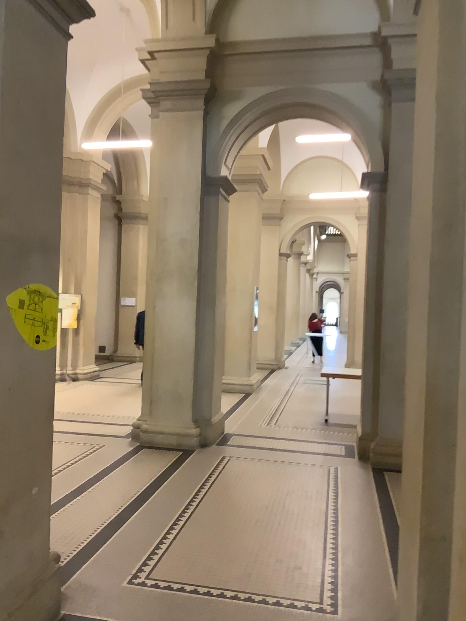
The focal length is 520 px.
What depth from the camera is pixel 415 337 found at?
6.15 ft

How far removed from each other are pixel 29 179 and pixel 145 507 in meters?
2.86

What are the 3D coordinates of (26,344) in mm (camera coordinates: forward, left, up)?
(2389, 947, -188)

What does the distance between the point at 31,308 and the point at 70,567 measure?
70.9 inches

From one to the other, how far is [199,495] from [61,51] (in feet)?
11.5

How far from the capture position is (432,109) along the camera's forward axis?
1.85m

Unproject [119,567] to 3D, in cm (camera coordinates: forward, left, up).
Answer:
(322, 70, -164)

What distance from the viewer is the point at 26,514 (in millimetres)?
2459

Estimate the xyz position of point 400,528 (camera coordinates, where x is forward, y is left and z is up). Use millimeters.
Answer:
(2133, -694, -928)

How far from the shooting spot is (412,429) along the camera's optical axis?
189cm

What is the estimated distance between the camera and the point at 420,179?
6.16 ft

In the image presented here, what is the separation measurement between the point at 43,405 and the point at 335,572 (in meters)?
2.11

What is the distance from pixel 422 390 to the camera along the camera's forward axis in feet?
6.08

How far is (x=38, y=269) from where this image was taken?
244 cm

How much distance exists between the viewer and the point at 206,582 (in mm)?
3090

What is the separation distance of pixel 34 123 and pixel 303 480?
3.90 metres

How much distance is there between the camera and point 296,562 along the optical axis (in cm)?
336

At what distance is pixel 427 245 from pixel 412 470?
0.83 meters
